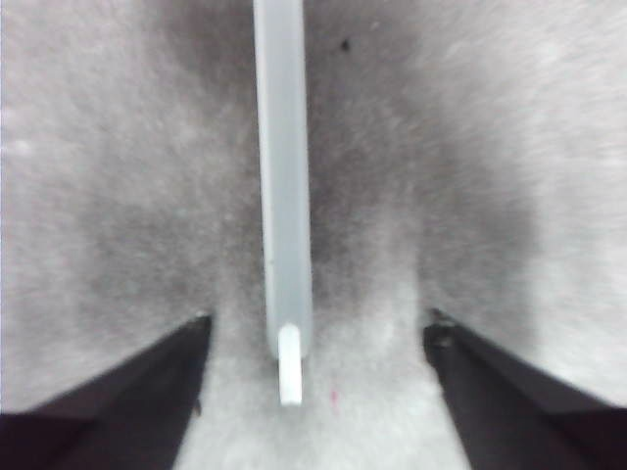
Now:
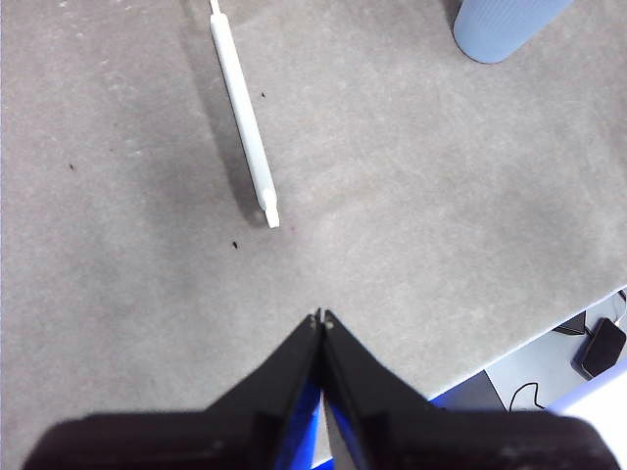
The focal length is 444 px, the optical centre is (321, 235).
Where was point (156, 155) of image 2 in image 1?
[69, 161]
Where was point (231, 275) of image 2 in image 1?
out of view
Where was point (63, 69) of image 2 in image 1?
out of view
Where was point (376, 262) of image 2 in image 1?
out of view
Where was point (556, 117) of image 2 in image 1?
out of view
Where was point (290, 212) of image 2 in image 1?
[338, 358]
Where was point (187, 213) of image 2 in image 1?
[110, 316]
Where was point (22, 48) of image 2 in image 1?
out of view
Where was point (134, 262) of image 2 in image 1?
out of view
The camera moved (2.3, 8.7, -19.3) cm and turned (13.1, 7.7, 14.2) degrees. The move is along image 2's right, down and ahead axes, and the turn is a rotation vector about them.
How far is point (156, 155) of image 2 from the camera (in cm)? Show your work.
Same point in image 1: (69, 161)
Lens distortion: small
Corrected for the turn = (69, 161) rotated by (-13.1, -7.7, -14.2) degrees = (-17, 338)
Shift in y = 338 − 155 = 183 px
Pixels from centre = 338 − 235 = 103 px
Depth = (focal length × move down − pixels from centre × move ahead) ÷ shift = (444 × 8.7 − 103 × (-19.3)) ÷ 183 = (3862.8 − (-1987.9)) ÷ 183 = 5850.7 ÷ 183 = 32.0 cm
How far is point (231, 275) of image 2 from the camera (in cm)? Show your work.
Same point in image 1: out of view, so can't triangulate
Estimated depth ≈ 30.5 cm
